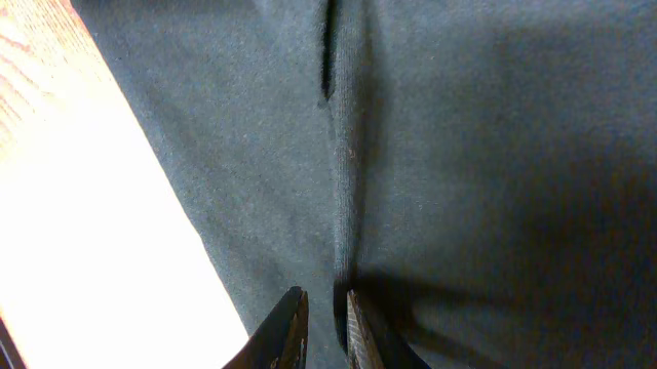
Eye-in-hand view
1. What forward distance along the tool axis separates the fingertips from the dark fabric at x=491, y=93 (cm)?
About 1.5 centimetres.
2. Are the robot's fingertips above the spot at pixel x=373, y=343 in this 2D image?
Yes.
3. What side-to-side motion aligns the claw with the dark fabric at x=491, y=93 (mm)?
Right: 42 millimetres.
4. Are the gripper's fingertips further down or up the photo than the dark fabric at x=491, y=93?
Down.
